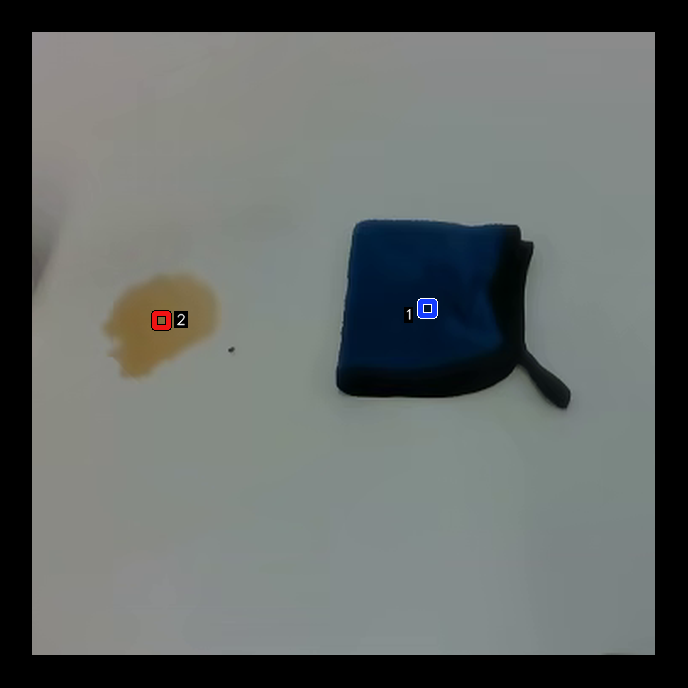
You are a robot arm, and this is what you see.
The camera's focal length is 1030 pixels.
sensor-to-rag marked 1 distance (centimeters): 59.6
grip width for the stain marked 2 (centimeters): 6.8
